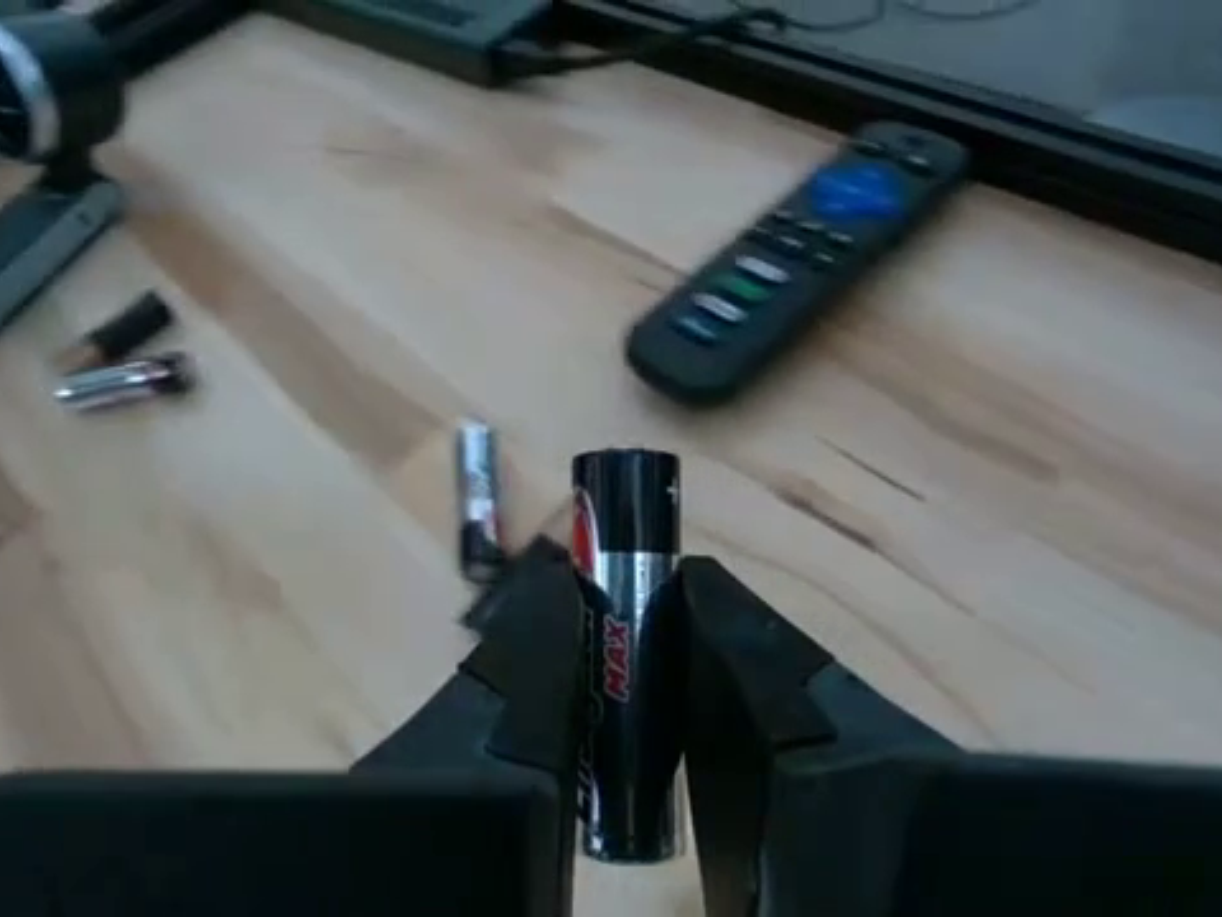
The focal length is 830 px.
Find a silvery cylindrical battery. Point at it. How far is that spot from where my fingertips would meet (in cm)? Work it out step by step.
Where the fingertips would meet: pixel (603, 603), depth ≈ 10.9 cm
Silvery cylindrical battery: pixel (627, 487), depth ≈ 9.6 cm
Forward = object depth − fingertip depth = 9.6 − 10.9 = -1.3 cm
Right of the fingertips ≈ 0.2 cm
Down from the fingertips ≈ -1.6 cm
Distance = √(forward² + right² + down²) = √((-1.3)² + 0.2² + (-1.6)²) = 2.1 cm
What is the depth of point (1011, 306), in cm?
25.7
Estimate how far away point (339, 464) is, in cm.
27.5
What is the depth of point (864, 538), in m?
0.221
